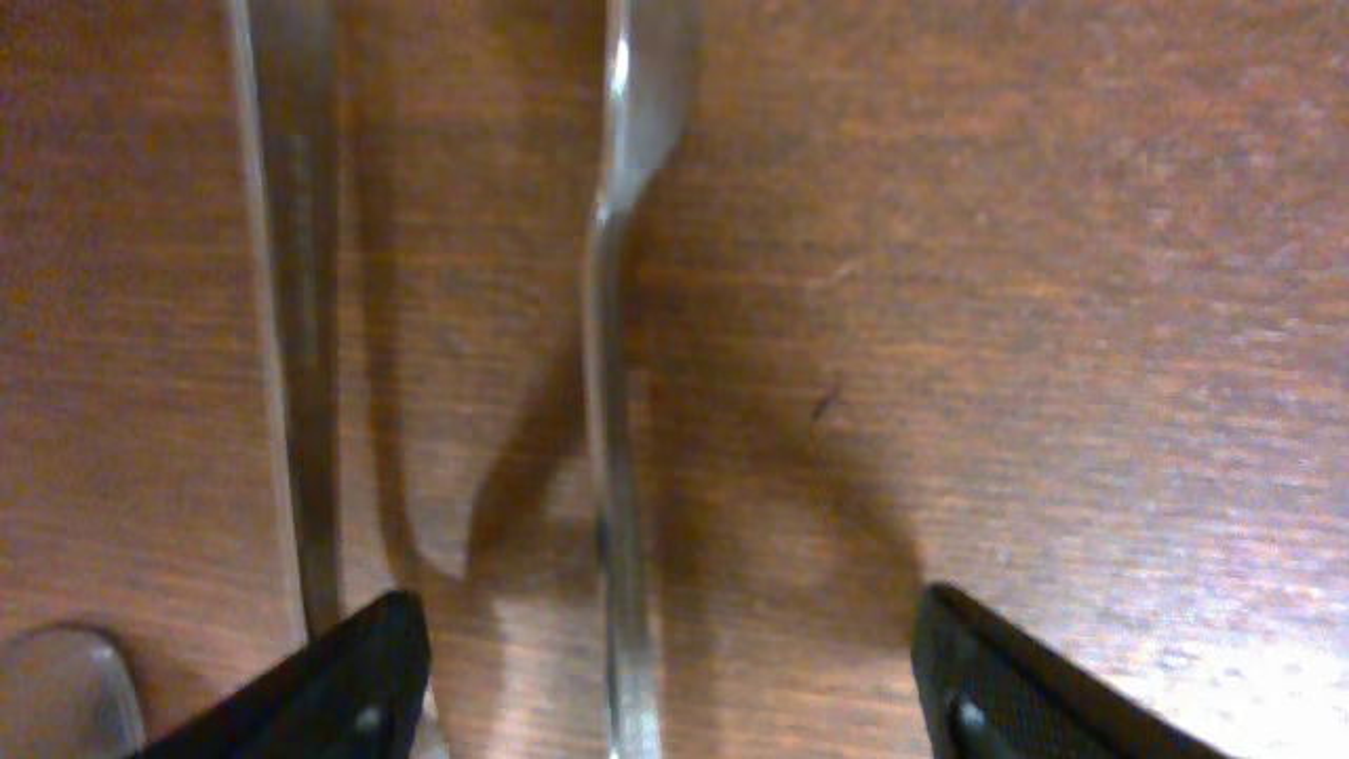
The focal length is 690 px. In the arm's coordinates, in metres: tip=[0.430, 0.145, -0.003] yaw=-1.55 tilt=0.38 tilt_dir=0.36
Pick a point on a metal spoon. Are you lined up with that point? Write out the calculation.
Metal spoon: at (648, 114)
Going straight down, the gripper lands at: (679, 595)
Gap right in the picture ≈ -0.005 m
Gap up in the picture ≈ 0.070 m
Picture right, in the arm's axes = (cos(yaw), sin(yaw)) = (cos(-1.55), sin(-1.55)) = (0.021, -1.000)
Picture up, in the arm's axes = (-sin(yaw), cos(yaw)) = (1.000, 0.021)
Move = gap right * picture right + gap up * picture up = -0.005 * (0.021, -1.000) + 0.070 * (1.000, 0.021) = (0.070, 0.006) m
Goal = tip + move = (0.430, 0.145) + (0.070, 0.006) = (0.500, 0.151) m
Length of the move = sqrt(0.070^2 + 0.006^2) = 0.070 m
Lined up (within 0.02 m)? 0.070 >= 0.02, so no
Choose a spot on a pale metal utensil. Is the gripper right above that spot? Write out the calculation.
Pale metal utensil: at (306, 213)
Going straight down, the gripper lands at: (679, 595)
Gap right in the picture ≈ -0.059 m
Gap up in the picture ≈ 0.058 m
Picture right, in the arm's axes = (cos(yaw), sin(yaw)) = (cos(-1.55), sin(-1.55)) = (0.021, -1.000)
Picture up, in the arm's axes = (-sin(yaw), cos(yaw)) = (1.000, 0.021)
Move = gap right * picture right + gap up * picture up = -0.059 * (0.021, -1.000) + 0.058 * (1.000, 0.021) = (0.057, 0.060) m
Goal = tip + move = (0.430, 0.145) + (0.057, 0.060) = (0.487, 0.205) m
Length of the move = sqrt(0.057^2 + 0.060^2) = 0.083 m
Lined up (within 0.02 m)? 0.083 >= 0.02, so no
